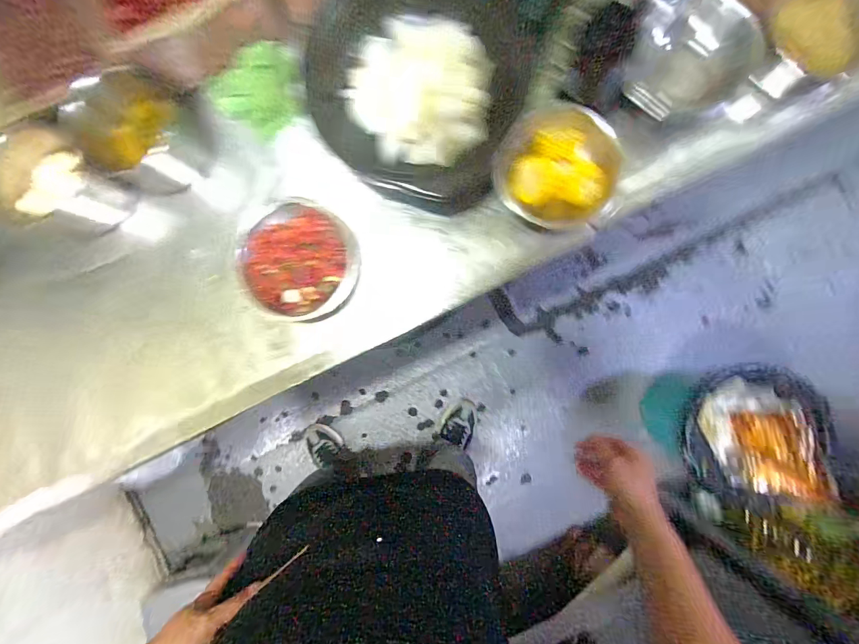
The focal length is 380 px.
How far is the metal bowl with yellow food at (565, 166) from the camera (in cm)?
52.9
